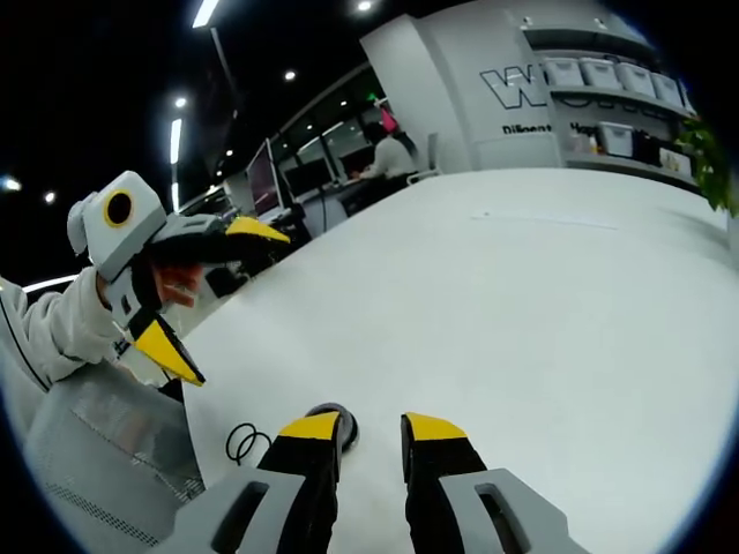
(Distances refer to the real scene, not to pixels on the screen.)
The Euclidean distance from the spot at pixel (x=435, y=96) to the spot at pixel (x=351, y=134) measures 6.5 ft.
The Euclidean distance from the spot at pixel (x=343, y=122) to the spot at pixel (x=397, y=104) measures 5.6 ft.
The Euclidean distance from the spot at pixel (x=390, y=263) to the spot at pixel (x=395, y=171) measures 6.2 ft.
